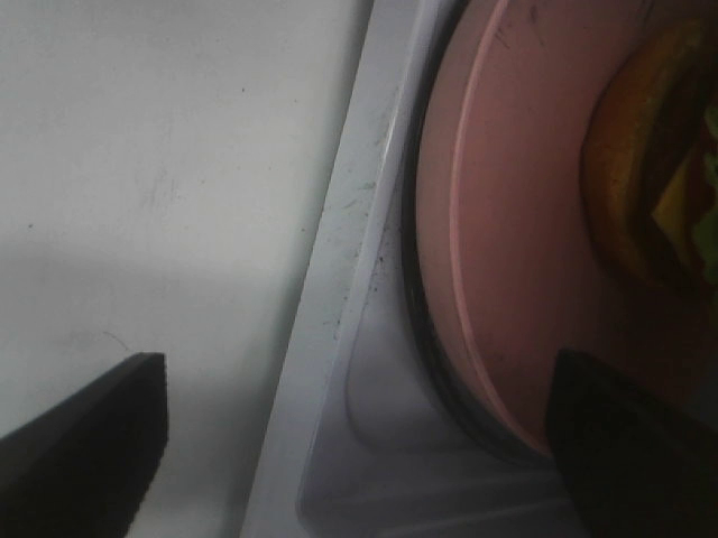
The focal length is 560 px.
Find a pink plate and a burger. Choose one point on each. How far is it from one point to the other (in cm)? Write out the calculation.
Pink plate: at (517, 286), depth ~ 21.4 cm
Burger: at (649, 167), depth ~ 19.9 cm
Difference across the image ~ 5.9 cm
Depth difference = 21.4 - 19.9 = 1.5 cm
Straight-line distance = sqrt(difference across the image**2 + depth difference**2) = sqrt(5.9**2 + 1.5**2) = 6.1 cm
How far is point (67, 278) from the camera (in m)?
0.180
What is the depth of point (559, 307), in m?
0.227
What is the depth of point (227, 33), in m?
0.196
